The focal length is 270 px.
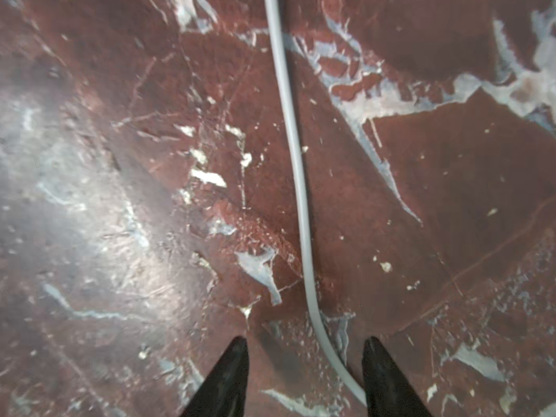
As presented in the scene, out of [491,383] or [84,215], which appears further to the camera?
[491,383]

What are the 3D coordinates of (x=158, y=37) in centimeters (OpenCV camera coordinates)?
(-3.9, -5.2, 8.9)

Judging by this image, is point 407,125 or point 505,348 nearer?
point 407,125

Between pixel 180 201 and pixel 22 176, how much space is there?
5.0cm

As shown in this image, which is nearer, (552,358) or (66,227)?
(66,227)

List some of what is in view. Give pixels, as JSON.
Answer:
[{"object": "cable", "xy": [292, 150]}]

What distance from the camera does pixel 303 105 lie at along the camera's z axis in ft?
0.312

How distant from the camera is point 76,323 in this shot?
0.107m

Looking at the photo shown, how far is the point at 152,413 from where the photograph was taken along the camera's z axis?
0.382 feet

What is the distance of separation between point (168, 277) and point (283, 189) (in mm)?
53

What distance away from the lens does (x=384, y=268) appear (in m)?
0.109

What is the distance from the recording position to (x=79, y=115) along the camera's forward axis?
9.3cm

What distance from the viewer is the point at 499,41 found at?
9.3cm

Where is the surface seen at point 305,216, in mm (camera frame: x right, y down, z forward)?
(11, 3, 102)

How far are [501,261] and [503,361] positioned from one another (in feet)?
0.161

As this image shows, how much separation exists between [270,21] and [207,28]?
0.83 inches

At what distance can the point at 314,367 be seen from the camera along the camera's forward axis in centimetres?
11.6

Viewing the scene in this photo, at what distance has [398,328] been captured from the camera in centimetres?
11.4
